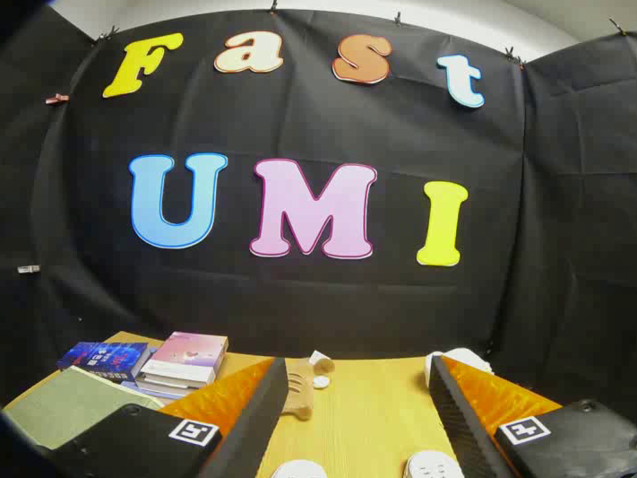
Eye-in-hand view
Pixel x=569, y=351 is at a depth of 60 centimetres.
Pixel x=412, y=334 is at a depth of 88 centimetres.
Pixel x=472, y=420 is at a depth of 7 centimetres.
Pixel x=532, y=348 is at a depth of 75 centimetres.
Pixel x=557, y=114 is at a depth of 70 centimetres.
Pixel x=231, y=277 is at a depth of 84 centimetres.
